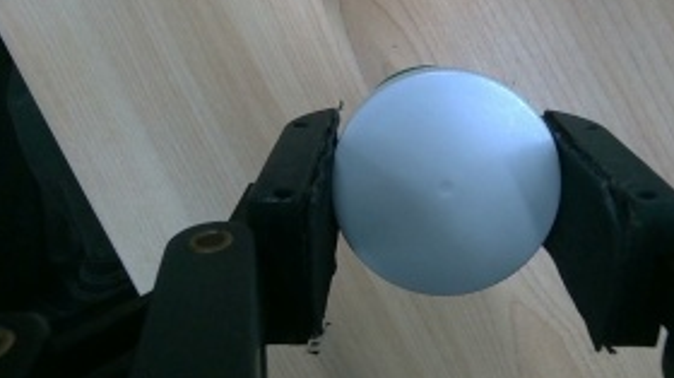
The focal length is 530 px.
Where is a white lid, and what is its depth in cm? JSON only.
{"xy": [446, 155], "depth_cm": 8.5}
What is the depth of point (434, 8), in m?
0.21
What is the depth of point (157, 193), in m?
0.21
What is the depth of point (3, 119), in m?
0.28
